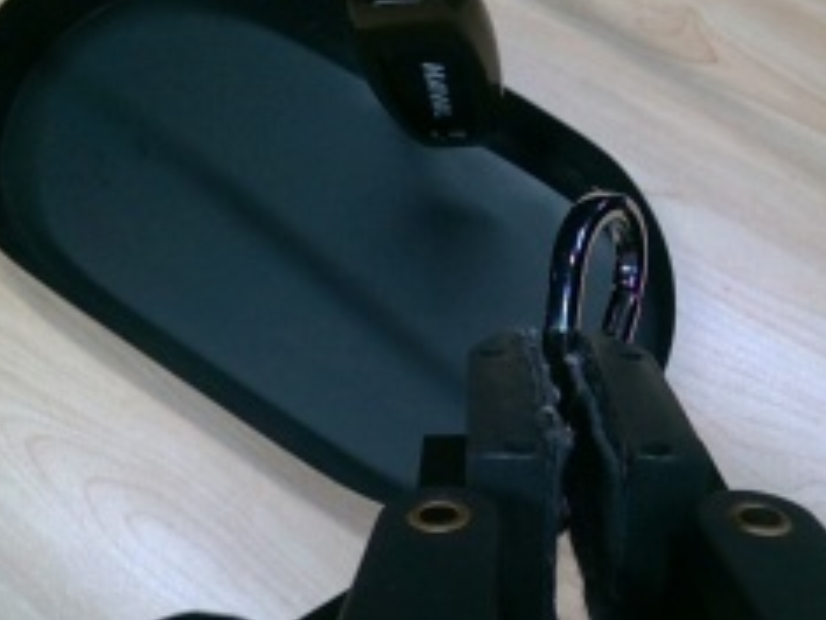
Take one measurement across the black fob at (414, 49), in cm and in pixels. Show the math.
Real size ~ 3.6 cm
Edges: (364, 67), (490, 24)
Size in pixels = sqrt((490 - 364)**2 + (67 - 24)**2) = 133 px
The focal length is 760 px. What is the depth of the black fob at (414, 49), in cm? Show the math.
Distance = focal length * real size / size in pixels = 760 * 3.6 / 133 = 20.6 cm
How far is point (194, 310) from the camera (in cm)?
29.9
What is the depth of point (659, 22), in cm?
32.1
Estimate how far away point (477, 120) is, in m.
0.236
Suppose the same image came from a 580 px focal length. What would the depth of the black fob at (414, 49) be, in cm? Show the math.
Distance = focal length * real size / size in pixels = 580 * 3.6 / 133 = 15.7 cm
